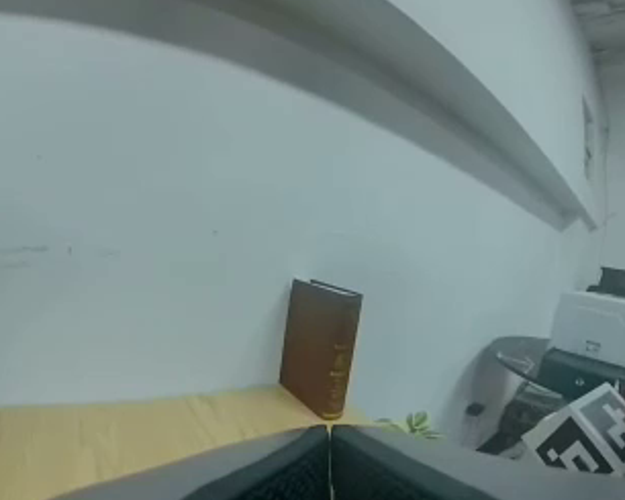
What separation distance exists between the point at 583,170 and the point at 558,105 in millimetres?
648

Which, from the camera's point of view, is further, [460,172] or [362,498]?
[460,172]

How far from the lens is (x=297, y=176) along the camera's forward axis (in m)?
0.591

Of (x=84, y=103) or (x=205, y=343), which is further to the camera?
(x=205, y=343)

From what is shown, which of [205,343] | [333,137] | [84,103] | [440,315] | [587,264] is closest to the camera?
[84,103]

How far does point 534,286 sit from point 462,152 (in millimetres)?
1065

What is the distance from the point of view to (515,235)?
1.253m

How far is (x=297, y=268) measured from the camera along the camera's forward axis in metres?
0.605

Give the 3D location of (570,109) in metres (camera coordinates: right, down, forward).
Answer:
(1.337, -0.776, 1.273)

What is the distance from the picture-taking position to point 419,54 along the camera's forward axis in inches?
24.63

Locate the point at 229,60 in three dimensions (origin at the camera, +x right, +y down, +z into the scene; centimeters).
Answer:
(-14.5, -33.7, 49.9)

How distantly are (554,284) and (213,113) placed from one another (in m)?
2.266

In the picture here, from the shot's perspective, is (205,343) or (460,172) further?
(460,172)

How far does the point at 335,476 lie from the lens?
0.089m

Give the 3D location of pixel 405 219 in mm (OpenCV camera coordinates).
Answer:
(242, -82, 786)

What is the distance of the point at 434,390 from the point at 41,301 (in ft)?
3.599

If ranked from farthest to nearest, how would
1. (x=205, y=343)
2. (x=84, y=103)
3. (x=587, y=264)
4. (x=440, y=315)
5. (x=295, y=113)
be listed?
(x=587, y=264), (x=440, y=315), (x=295, y=113), (x=205, y=343), (x=84, y=103)

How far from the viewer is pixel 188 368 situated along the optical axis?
49.0cm

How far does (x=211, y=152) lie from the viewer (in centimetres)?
49.5

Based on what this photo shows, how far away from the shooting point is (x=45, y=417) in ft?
1.059

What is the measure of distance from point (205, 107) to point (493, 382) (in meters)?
1.584

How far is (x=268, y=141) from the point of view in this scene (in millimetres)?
554

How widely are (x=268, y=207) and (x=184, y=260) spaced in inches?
6.97
